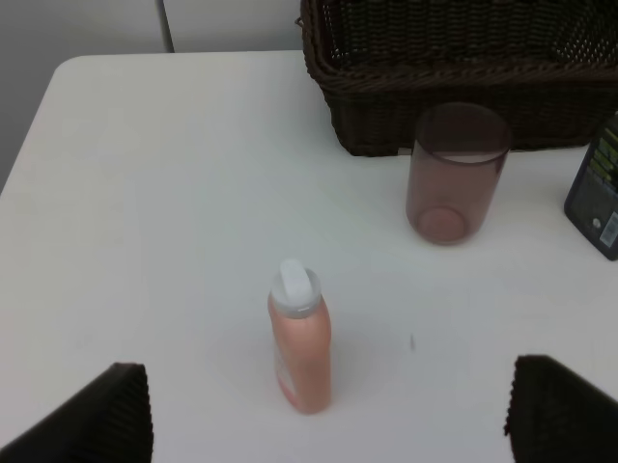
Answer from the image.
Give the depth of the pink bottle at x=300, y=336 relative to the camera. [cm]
Depth: 31.8 cm.
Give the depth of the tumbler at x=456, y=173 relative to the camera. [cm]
Depth: 40.4 cm.
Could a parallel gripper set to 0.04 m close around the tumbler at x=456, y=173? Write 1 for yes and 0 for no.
0
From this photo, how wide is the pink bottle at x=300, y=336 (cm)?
That'd be about 3.3 cm.
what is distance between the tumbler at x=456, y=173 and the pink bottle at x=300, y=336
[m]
approx 0.167 m
